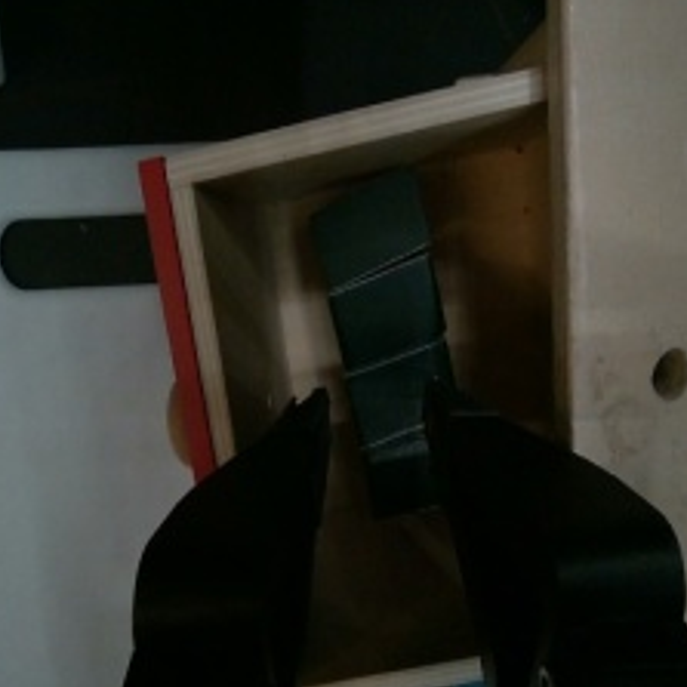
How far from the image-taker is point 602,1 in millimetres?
101

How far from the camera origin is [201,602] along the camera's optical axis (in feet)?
0.23

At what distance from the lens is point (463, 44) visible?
7.97 inches

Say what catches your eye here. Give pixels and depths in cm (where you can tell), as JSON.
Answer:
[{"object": "sushi roll", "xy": [368, 266], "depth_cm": 16.6}, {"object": "wooden box", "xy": [651, 266], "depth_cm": 10.7}, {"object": "cutting board", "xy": [50, 482], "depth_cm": 21.3}, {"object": "small tan knob", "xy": [180, 426]}, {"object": "drawer", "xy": [266, 189]}]

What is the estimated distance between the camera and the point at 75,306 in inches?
8.15

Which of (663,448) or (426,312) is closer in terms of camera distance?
(663,448)

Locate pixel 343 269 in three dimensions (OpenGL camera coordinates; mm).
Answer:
(0, 19, -167)

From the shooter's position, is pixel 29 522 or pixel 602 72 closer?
pixel 602 72

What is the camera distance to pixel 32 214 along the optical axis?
0.20 m

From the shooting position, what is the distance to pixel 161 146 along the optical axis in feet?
0.66

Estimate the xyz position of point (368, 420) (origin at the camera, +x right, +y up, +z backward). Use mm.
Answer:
(9, -20, -171)

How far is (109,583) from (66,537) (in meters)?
0.02

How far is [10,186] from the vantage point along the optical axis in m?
0.20

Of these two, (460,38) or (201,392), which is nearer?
(201,392)

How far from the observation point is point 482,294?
20.2 centimetres

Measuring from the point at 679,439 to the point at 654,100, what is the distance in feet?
0.19

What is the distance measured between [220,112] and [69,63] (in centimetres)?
6.2

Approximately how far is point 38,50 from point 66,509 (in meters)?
0.14
